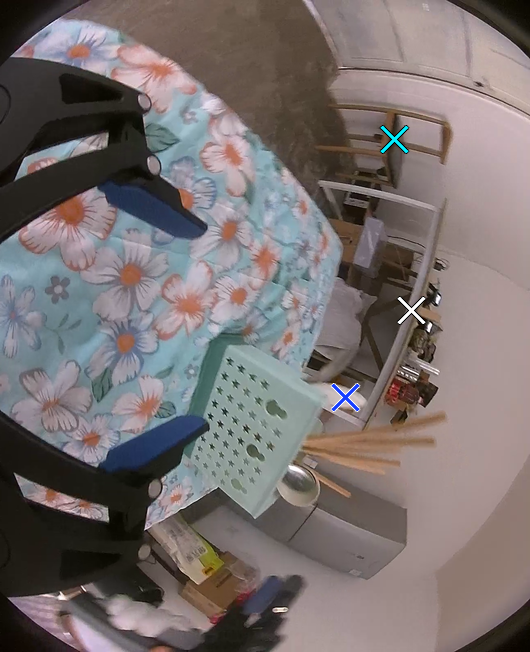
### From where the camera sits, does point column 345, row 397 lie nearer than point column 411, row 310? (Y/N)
Y

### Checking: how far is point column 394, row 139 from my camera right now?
34.9 inches

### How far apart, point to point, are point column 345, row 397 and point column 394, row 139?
52.9 inches

